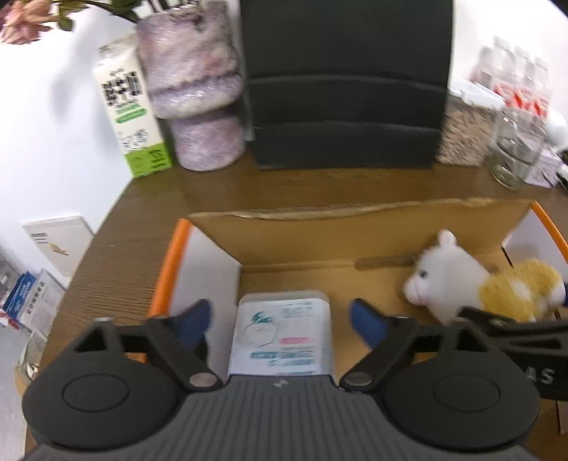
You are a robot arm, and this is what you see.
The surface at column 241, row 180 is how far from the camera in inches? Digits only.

13.8

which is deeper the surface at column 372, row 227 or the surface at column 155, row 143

surface at column 155, row 143

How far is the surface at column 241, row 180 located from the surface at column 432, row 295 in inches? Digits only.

10.7

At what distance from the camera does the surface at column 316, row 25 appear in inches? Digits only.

8.8

